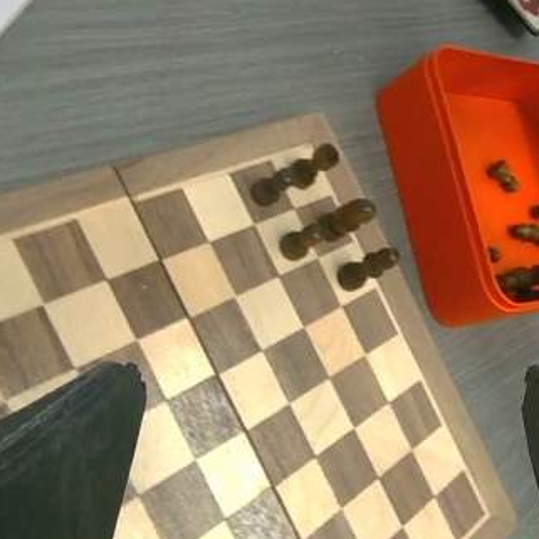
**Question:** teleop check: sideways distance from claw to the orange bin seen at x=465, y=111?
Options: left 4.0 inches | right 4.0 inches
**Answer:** right 4.0 inches

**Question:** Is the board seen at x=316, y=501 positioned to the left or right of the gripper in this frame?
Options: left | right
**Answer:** left

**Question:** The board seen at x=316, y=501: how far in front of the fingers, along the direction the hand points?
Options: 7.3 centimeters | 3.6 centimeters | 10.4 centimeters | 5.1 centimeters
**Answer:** 5.1 centimeters

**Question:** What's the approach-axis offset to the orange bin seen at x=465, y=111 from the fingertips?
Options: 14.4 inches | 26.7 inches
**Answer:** 14.4 inches

